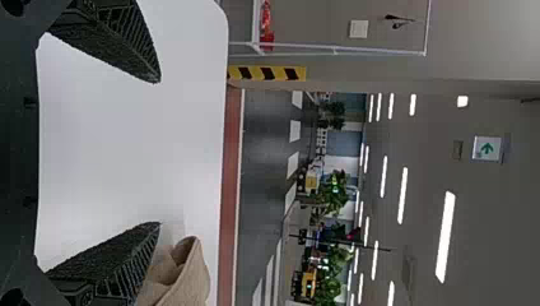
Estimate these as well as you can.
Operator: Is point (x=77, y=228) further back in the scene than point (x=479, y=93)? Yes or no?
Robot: no
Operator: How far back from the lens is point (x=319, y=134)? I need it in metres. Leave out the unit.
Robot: 13.07
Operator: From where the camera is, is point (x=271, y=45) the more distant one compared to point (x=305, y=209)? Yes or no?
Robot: no
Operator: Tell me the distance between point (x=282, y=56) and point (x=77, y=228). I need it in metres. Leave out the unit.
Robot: 2.05
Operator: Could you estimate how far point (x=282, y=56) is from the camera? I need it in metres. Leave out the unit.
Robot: 2.14
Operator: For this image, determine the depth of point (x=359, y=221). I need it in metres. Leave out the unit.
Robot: 11.19
